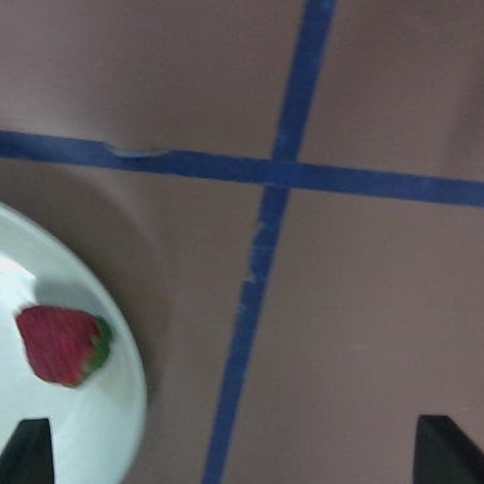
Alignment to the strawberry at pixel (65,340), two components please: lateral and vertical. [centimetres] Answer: left by 5.8, then up by 0.5
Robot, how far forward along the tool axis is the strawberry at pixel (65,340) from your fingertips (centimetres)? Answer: 6.5
